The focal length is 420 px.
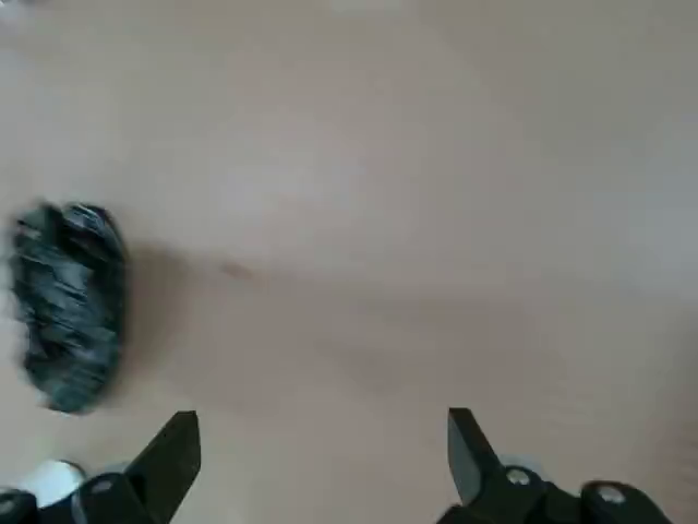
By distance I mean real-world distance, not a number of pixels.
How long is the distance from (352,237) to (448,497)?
33.6 cm

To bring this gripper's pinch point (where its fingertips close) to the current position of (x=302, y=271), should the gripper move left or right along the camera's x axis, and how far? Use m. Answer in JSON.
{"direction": "left", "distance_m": 0.059}

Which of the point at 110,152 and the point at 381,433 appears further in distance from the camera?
the point at 110,152

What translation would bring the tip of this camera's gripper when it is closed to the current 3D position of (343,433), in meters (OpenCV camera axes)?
(-0.002, 0.172, 0.406)

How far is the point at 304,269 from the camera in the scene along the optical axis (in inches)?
23.18

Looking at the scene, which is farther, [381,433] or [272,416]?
[272,416]

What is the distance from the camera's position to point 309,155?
585mm

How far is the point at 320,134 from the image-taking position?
578 millimetres

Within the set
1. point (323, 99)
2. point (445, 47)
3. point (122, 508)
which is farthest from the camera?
point (323, 99)

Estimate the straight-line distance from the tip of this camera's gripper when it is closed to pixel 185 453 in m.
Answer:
0.05

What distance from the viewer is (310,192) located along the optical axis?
585 millimetres

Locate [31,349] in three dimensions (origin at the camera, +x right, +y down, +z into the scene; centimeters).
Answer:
(-63.0, 17.0, 82.6)

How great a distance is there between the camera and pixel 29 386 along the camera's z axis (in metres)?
0.91

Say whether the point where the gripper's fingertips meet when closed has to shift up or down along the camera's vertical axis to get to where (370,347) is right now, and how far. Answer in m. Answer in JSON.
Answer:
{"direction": "down", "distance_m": 0.053}

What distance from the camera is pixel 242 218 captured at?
25.15 inches

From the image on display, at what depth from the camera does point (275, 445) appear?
0.61 metres

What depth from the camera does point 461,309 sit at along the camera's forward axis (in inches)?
19.32

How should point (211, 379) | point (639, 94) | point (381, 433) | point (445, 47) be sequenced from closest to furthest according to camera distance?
point (639, 94) → point (445, 47) → point (381, 433) → point (211, 379)

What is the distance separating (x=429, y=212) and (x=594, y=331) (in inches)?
8.60

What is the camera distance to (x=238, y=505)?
2.109 feet

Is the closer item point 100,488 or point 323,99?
point 100,488

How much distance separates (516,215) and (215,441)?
0.56 metres

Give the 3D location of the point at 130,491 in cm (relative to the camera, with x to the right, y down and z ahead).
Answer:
(-5.0, 5.1, 9.4)

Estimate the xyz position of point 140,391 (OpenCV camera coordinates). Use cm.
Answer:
(-37.4, 22.7, 74.6)

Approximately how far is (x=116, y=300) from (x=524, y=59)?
720 mm

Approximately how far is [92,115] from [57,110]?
12.1 cm

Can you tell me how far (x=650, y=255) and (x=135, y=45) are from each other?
854mm
